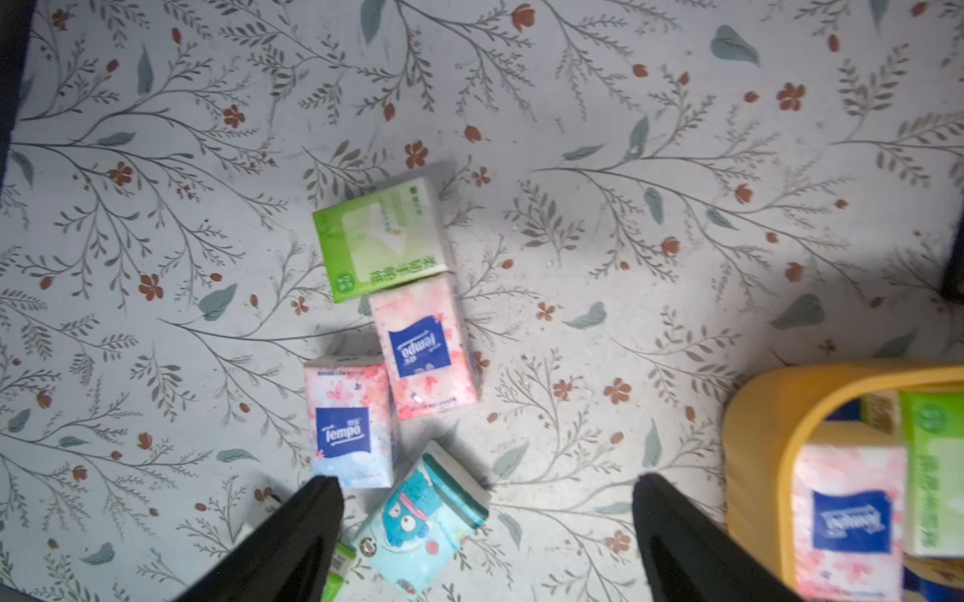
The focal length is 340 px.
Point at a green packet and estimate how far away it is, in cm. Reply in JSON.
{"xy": [379, 233], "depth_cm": 19.7}
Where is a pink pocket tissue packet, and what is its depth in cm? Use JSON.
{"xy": [416, 314], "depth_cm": 19.8}
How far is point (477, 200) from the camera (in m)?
0.222
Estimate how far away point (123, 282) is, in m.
0.241
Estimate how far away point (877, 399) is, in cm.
17.0
